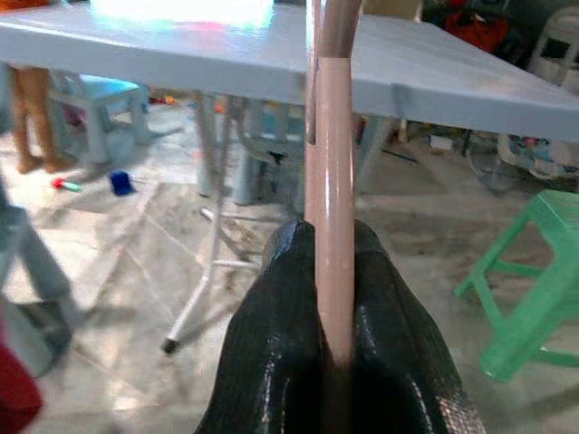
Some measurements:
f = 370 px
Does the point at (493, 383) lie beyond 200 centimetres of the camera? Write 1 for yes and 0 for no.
0
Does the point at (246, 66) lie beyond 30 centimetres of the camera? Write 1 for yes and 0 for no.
1
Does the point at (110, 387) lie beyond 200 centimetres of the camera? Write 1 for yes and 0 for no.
0
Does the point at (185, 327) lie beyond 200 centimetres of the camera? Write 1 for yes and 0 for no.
0
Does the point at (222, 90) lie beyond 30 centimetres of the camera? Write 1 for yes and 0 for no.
1
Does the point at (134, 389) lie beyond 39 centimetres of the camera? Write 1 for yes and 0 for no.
1
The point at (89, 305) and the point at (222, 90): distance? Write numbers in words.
seventy-nine centimetres
